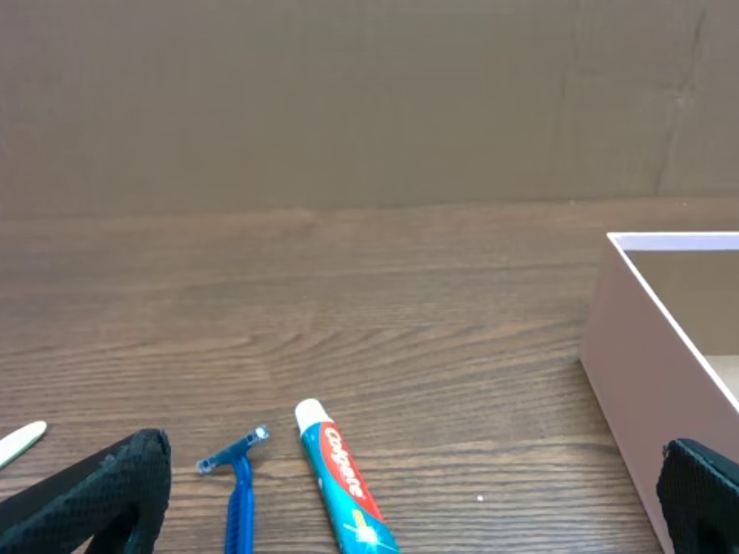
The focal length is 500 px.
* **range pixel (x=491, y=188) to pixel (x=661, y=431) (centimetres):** 40.8
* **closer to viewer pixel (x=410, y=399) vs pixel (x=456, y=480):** pixel (x=456, y=480)
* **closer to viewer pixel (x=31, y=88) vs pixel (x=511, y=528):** pixel (x=511, y=528)
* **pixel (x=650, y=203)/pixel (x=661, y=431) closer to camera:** pixel (x=661, y=431)
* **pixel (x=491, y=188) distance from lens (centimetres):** 59.7
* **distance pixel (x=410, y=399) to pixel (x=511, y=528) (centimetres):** 10.6
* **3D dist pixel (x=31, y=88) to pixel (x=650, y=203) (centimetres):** 69.6
